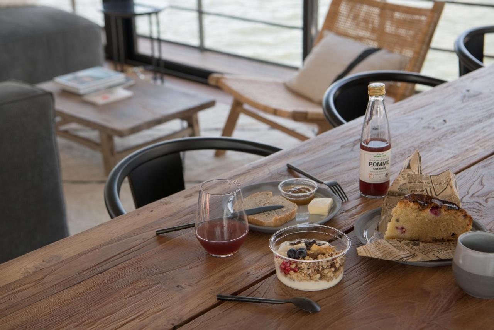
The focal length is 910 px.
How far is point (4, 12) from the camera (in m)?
4.466
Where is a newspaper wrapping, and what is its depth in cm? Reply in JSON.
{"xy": [390, 201], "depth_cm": 146.1}
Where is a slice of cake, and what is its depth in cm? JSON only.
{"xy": [427, 219], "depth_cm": 139.0}
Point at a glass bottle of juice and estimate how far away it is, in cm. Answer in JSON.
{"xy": [375, 145], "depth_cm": 153.9}
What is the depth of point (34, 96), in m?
2.229
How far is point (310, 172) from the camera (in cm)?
166.6
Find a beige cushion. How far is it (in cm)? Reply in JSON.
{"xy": [336, 64], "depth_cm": 334.8}
